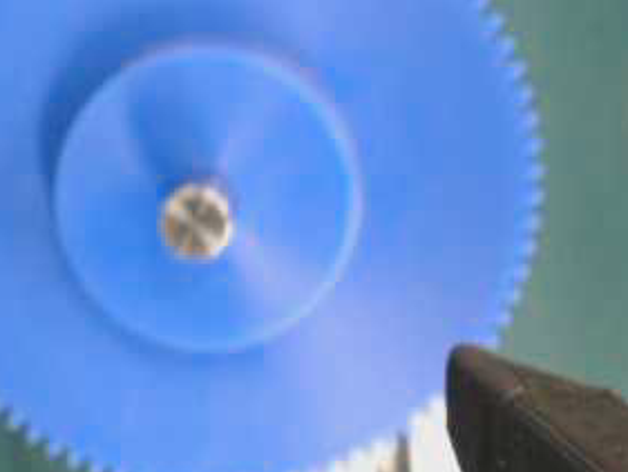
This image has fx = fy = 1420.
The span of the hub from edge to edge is 2.2 inches.
